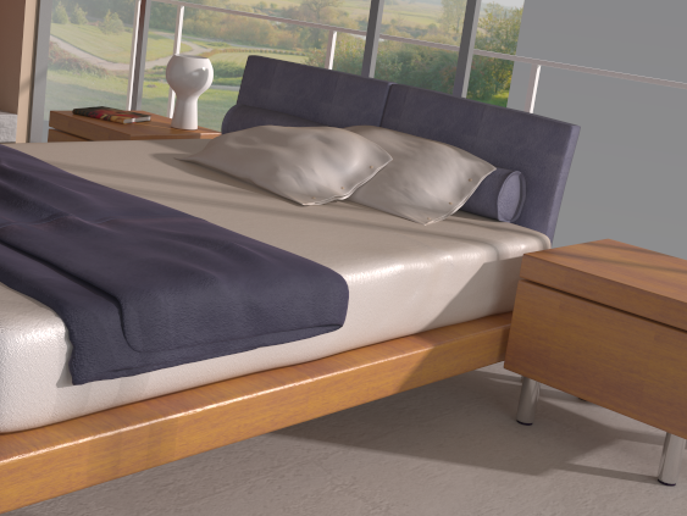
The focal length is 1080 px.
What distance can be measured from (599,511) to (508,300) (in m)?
0.83

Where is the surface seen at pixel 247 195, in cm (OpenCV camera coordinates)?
(-33, -22, 372)

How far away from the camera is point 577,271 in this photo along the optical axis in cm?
333

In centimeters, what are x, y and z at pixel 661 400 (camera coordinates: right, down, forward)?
(92, 41, 320)

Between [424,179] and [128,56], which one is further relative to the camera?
[128,56]

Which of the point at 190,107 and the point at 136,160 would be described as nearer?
the point at 136,160

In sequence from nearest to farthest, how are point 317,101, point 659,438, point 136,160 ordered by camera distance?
point 659,438
point 136,160
point 317,101

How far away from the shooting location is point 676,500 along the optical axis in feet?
10.4

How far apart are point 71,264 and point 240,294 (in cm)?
41

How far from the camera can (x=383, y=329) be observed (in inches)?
124

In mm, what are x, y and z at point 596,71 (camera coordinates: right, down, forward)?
(1172, -869, 5056)

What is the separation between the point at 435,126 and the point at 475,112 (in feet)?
0.60

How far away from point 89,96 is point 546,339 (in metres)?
21.1

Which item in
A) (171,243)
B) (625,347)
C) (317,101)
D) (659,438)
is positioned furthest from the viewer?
(317,101)

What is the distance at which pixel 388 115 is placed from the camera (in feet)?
14.3

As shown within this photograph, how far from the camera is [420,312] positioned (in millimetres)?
3269

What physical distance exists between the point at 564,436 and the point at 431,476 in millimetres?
634

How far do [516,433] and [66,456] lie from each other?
167 cm

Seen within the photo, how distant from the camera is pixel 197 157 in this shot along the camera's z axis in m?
4.13

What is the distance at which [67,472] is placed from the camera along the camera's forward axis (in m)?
2.30

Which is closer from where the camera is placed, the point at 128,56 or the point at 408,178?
the point at 408,178

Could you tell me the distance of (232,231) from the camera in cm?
317

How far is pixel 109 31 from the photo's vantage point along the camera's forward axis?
22.9 metres
